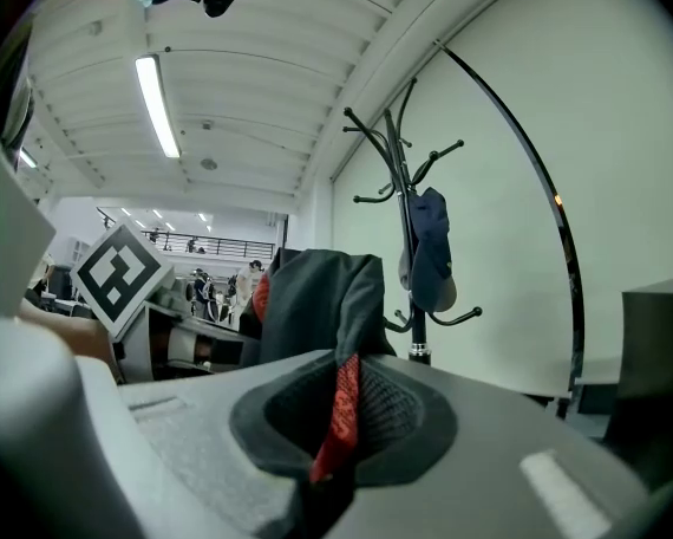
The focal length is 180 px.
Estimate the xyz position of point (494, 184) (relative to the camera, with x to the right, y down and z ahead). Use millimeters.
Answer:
(579, -310, 478)

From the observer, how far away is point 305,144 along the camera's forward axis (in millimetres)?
1911

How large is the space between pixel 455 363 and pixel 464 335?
12.6cm

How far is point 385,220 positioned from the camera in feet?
3.592

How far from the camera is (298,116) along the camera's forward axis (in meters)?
1.515

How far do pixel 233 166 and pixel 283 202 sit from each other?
1026 millimetres

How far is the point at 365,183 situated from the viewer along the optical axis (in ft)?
4.517

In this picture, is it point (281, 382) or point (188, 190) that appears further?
point (188, 190)

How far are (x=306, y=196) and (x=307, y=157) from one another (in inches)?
22.33

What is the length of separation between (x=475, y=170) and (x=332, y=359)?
2.780ft

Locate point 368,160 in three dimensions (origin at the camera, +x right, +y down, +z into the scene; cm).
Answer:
(26.6, -92.5, 134.3)

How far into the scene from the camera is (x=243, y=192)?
268.5 centimetres

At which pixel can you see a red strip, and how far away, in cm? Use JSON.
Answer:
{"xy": [341, 416], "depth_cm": 7.5}

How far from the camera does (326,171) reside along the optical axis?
2.032m

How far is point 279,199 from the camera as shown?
2.915 metres

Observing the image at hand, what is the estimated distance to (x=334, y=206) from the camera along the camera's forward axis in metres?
1.986

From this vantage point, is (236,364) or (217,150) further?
(217,150)

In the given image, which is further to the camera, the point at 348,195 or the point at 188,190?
the point at 188,190
